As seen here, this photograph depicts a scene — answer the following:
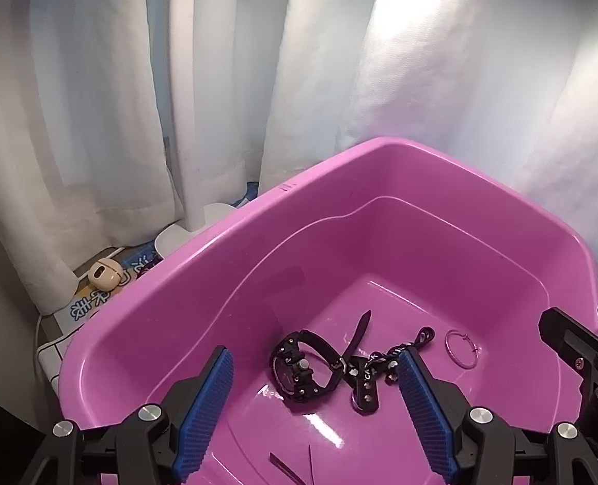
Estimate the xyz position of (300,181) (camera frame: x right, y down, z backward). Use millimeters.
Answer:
(1, -43, -220)

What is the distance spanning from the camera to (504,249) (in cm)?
27.6

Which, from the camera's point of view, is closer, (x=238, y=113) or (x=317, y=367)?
(x=317, y=367)

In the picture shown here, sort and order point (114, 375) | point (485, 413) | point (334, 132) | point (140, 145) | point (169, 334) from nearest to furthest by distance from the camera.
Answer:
point (485, 413)
point (114, 375)
point (169, 334)
point (140, 145)
point (334, 132)

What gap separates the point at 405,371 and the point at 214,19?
0.382 metres

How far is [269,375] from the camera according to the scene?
287 mm

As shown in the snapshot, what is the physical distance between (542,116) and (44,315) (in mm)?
639

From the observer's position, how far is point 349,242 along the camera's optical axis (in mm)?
327

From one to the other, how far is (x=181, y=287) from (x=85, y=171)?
0.296m

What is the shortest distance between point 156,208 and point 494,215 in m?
0.399

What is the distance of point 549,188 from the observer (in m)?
0.232

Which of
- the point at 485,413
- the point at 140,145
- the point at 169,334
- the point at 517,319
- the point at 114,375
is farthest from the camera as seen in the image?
the point at 140,145

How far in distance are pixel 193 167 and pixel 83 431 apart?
344mm

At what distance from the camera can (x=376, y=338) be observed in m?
0.334

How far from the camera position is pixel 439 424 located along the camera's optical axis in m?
0.070

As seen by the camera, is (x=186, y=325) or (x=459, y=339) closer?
(x=186, y=325)

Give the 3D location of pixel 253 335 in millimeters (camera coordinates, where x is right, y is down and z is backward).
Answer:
(-37, 73, -245)

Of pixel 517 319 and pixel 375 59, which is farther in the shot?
pixel 517 319

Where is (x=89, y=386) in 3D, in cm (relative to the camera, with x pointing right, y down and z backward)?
(-9.3, 6.0, -10.6)

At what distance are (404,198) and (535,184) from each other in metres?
0.144

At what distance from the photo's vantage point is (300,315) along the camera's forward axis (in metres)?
0.306

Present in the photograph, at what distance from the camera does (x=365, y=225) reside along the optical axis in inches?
13.21

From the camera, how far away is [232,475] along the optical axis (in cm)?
21.5
